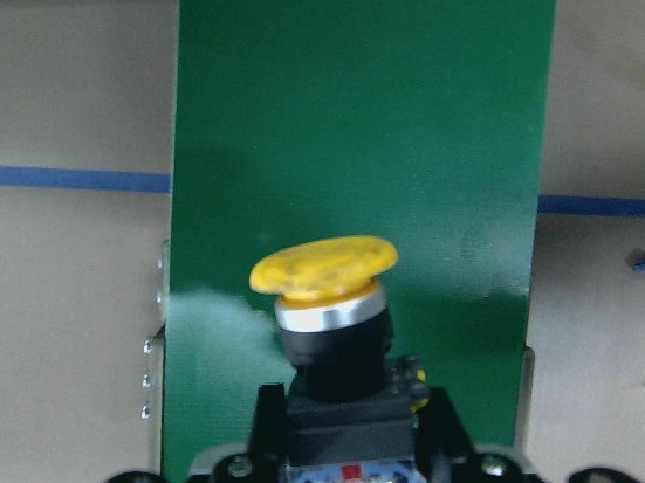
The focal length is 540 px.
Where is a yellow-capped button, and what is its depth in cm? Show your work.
Location: (314, 273)
Endpoints: (250, 285), (397, 257)
Apparent span = √((397 − 250)² + (285 − 257)²) = 150 px
True span ≈ 4.3 cm
Depth = focal length × true span ÷ apparent span = 540 × 4.3 ÷ 150 = 15.5 cm
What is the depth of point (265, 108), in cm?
21.2
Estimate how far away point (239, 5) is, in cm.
20.7
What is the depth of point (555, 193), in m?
0.30
